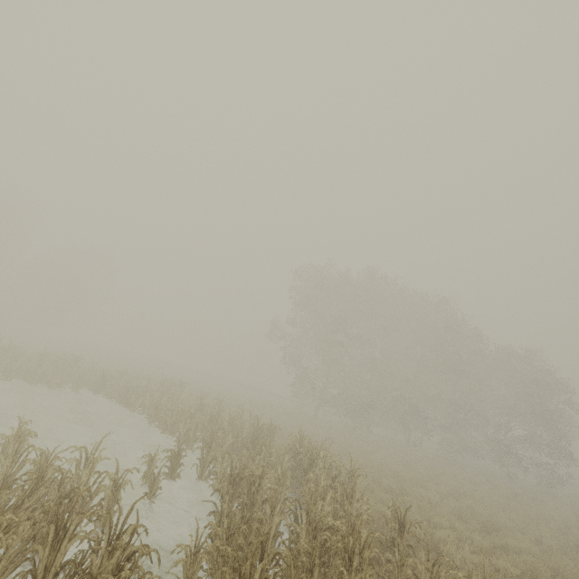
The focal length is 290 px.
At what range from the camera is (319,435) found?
23.3 meters

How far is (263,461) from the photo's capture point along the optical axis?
32.8 ft

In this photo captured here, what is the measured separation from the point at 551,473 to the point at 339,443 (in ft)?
59.5

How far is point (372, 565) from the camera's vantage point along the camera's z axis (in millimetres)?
5637

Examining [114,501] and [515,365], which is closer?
[114,501]

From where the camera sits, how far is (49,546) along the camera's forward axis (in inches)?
171

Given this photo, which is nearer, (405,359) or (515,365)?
(515,365)

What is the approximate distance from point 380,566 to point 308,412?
29.8 metres

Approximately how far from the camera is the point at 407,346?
32.8m

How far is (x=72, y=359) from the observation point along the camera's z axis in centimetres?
2039

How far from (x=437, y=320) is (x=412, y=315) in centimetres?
242

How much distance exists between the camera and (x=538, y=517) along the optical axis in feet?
49.7

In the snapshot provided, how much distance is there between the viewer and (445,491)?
15438mm

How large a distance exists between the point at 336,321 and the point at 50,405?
21710mm

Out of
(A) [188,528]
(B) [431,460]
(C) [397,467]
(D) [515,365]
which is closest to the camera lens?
(A) [188,528]

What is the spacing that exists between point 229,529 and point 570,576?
11.0m

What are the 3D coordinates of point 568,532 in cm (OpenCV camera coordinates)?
(1411, 1228, 1464)

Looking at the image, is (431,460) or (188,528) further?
(431,460)

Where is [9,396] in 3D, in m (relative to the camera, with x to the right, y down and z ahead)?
(-14.67, 5.62, 15.17)

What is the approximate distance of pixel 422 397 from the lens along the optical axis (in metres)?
30.7

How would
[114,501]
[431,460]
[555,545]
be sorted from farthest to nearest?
1. [431,460]
2. [555,545]
3. [114,501]
